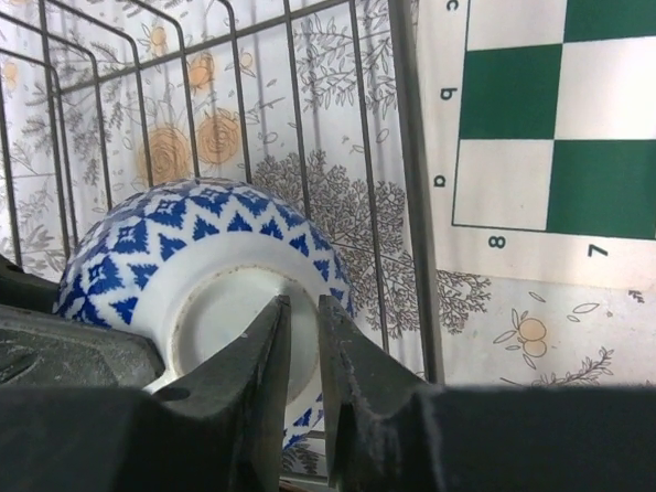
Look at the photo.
Q: Given 30 centimetres, is the checkerboard mat at (605,110) nearer the camera than that? Yes or no?
A: Yes
Q: Which one is closer up, the point at (278,189) or the point at (466,215)? Reply in plain English.
A: Of the point at (278,189) and the point at (466,215), nearest the camera position is the point at (466,215).
Q: Any idea how far the point at (388,181) is from the checkerboard mat at (605,110), in centimeters? Reply in plain English.
A: A straight line from the point at (388,181) to the checkerboard mat at (605,110) would be 8.9 centimetres long.
Q: The point at (164,270) nearer to the lens than the point at (412,299)? Yes or no?
A: Yes
Q: Please estimate how far the point at (164,270) lies from the point at (412,299). Report lengths in centimeters. Reply in plain English.
A: The Euclidean distance from the point at (164,270) to the point at (412,299) measures 11.8 centimetres.
Q: How far is the point at (336,106) from me, looking through this camera, in centimeters? Reply in plain English.
A: In this image, the depth of the point at (336,106) is roughly 23.0 centimetres.
